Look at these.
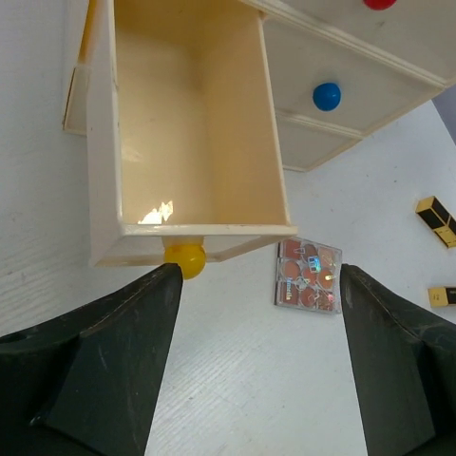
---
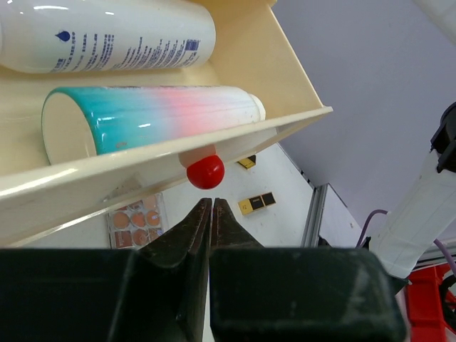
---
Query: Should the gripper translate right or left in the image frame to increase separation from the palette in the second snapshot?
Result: right
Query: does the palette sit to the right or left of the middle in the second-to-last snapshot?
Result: right
